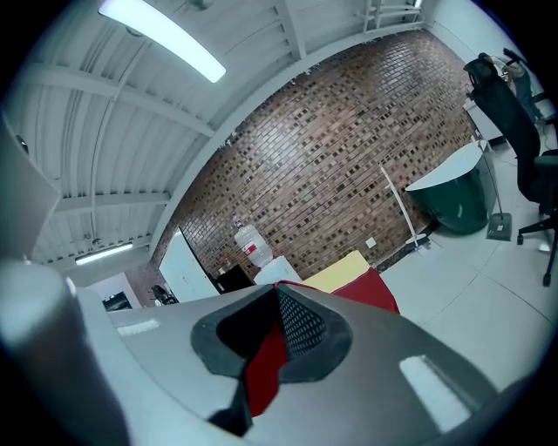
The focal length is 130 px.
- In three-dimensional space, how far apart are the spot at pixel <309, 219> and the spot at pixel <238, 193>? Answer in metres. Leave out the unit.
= 0.92
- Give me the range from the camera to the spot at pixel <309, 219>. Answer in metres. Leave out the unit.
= 1.39
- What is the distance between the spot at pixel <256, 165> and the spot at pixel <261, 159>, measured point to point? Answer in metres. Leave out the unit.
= 0.09
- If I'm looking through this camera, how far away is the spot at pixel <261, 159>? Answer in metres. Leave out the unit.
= 1.45
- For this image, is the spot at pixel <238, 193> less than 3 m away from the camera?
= yes
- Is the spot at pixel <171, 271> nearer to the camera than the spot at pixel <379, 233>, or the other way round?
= spot at pixel <379, 233>
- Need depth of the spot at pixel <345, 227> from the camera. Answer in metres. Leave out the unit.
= 1.29
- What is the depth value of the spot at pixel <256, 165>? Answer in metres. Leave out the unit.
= 1.47
